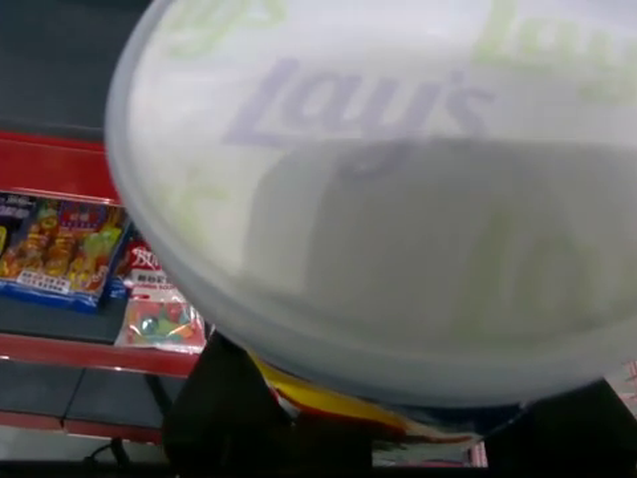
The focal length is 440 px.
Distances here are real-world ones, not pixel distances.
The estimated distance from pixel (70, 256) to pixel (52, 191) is 42.9 cm.
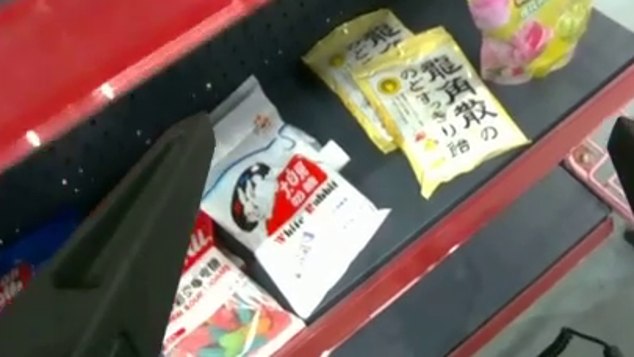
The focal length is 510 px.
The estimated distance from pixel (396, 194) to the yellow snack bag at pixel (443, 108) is 11.1 cm.
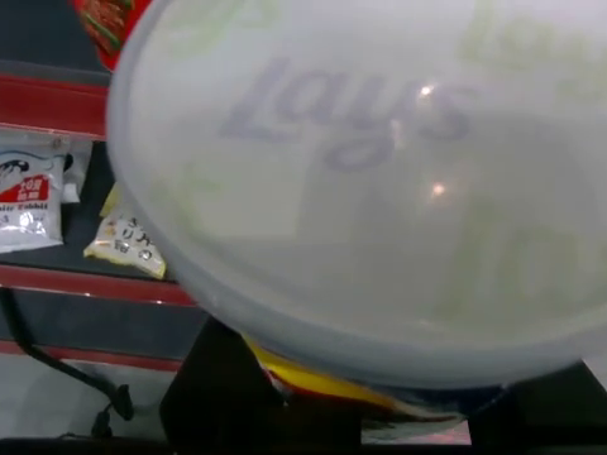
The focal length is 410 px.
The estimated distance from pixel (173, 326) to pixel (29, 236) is 42.7 cm.
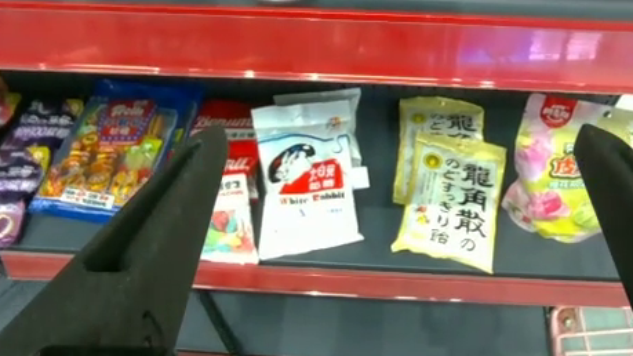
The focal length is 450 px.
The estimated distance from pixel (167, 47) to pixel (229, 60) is 3.6 cm.
